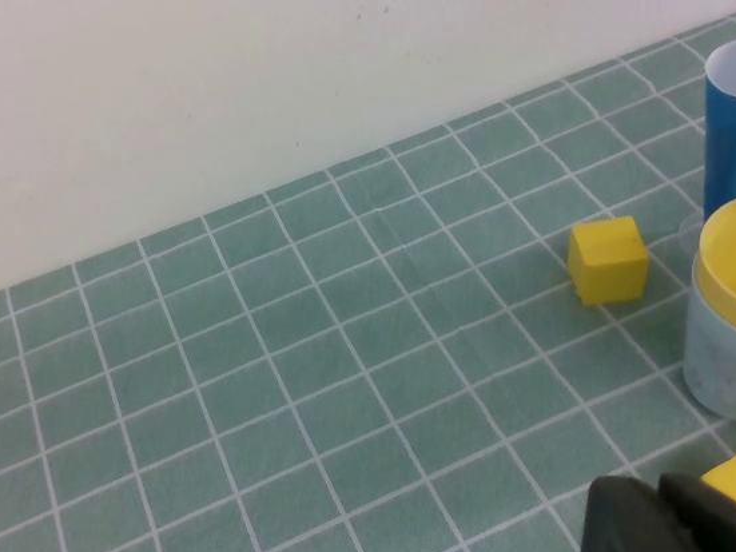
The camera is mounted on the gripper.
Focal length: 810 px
Input: Give me the depth of the yellow cube at [607, 261]. (Unit: centimetres) Just the number.
Output: 46.9
Input: Need depth of the yellow cup from the camera. (Unit: centimetres) Just the number.
Output: 41.1
Input: Before the grasp: does the yellow cube at [607, 261] fit within a 3 centimeters grip aperture? Yes or no?
Output: No
